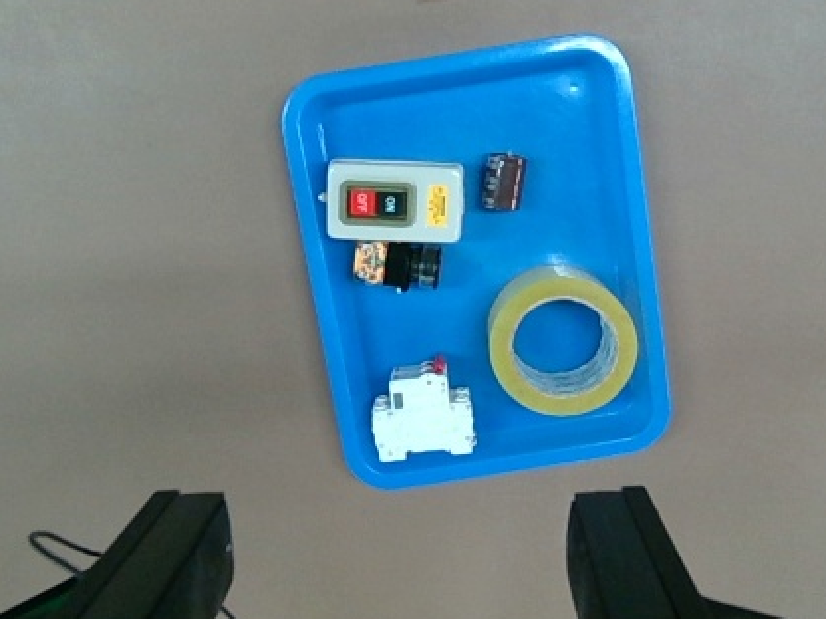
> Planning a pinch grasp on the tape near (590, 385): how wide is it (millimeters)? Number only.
117
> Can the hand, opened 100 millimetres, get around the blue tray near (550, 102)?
No
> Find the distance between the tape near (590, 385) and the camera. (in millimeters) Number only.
596
